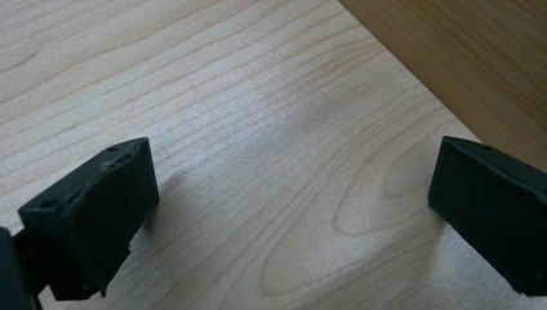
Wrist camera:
viewer distance to the point at <226, 26>: 12.4 cm.
the point at <101, 218> depth estimate: 6.2 cm.
viewer distance to the point at <7, 144>: 10.1 cm.
the point at <190, 255> camera depth: 8.8 cm.
the point at <414, 49> to the point at <101, 218> dist: 11.7 cm.
